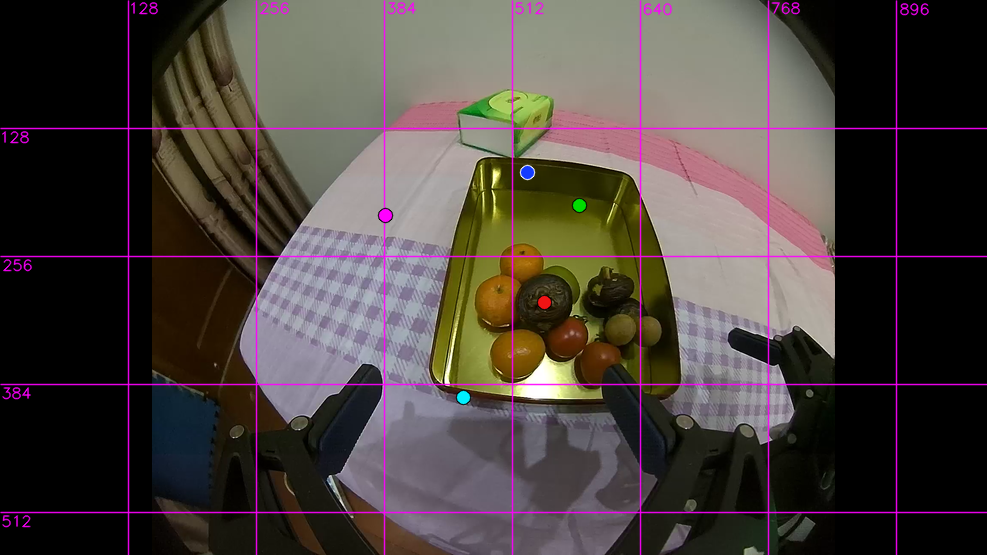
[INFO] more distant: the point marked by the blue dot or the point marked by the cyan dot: The point marked by the blue dot.
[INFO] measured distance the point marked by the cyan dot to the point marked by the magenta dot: 23 centimeters.
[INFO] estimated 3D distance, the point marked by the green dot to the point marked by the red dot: 17 centimeters.
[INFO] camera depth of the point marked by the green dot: 29 centimeters.
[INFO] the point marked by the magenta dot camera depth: 29 centimeters.
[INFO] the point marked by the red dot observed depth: 17 centimeters.
